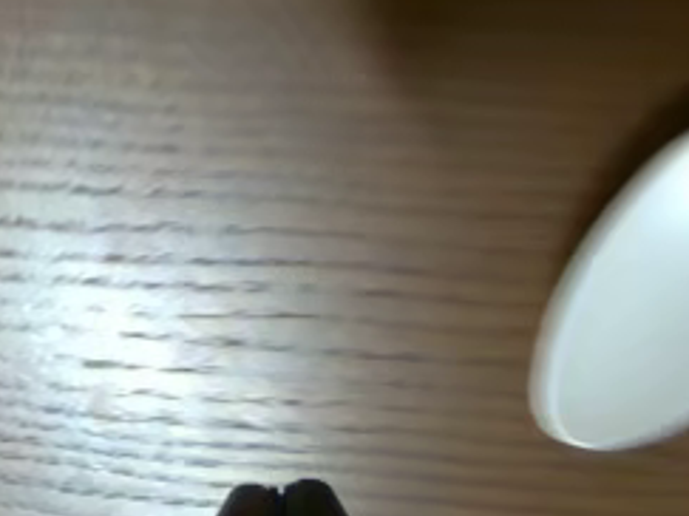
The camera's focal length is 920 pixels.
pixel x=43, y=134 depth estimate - 14.3cm
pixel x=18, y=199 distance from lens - 14.7cm
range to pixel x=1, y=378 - 16.2cm
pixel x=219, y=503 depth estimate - 17.4cm
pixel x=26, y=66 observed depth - 13.8cm
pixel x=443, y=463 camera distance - 17.1cm
